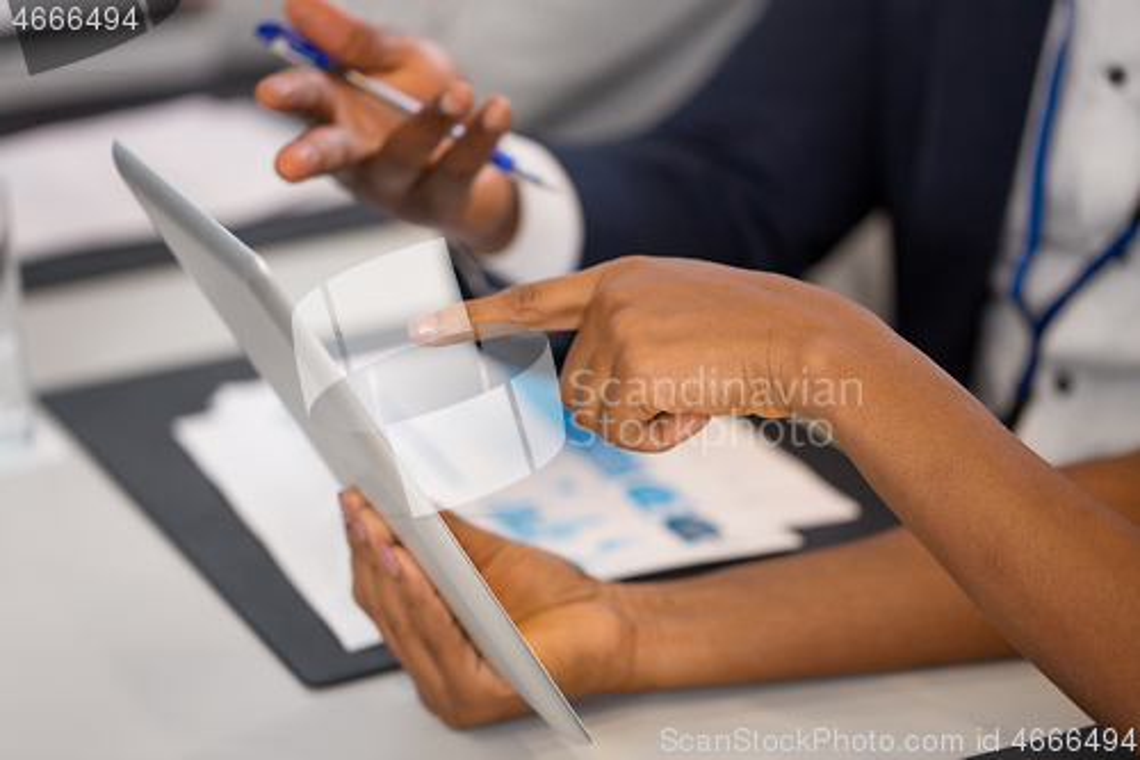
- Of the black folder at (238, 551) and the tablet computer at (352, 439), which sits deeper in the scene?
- The black folder is more distant.
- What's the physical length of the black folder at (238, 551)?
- Probably 34 centimetres.
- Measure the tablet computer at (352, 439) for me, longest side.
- Roughly 22 centimetres.
